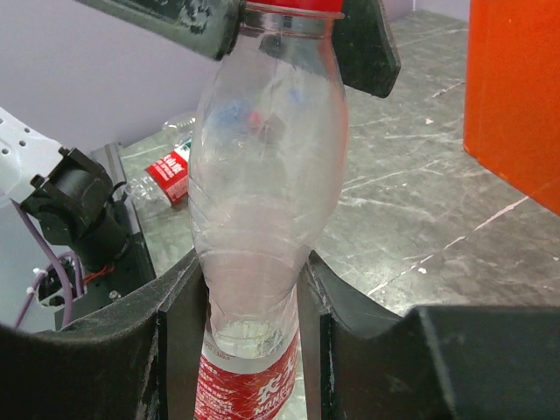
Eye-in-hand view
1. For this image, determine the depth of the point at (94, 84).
approximately 638 mm
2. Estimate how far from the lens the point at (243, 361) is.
approximately 138 mm
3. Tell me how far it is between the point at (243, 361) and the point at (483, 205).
approximately 382 mm
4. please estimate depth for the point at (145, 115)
approximately 709 mm
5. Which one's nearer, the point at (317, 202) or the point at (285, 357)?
the point at (317, 202)
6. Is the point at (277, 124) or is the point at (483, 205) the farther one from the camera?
the point at (483, 205)
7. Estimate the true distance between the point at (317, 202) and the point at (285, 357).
approximately 69 mm
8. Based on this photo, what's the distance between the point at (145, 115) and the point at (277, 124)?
approximately 676 mm
